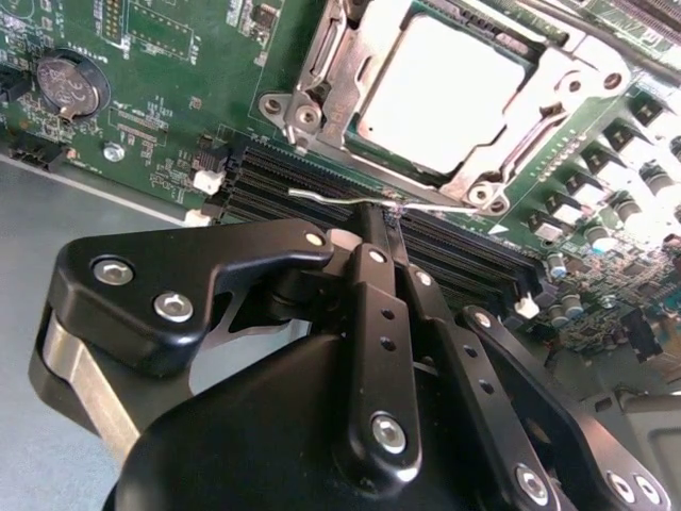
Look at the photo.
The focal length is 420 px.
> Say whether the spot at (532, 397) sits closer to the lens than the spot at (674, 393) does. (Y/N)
Y
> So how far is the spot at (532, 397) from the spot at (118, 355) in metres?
~0.088 metres
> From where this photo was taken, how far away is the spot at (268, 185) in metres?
~0.167 metres
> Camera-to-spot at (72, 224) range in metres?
~0.160 metres
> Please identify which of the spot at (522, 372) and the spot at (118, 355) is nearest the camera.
the spot at (118, 355)
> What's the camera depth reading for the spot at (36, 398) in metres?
~0.120 metres
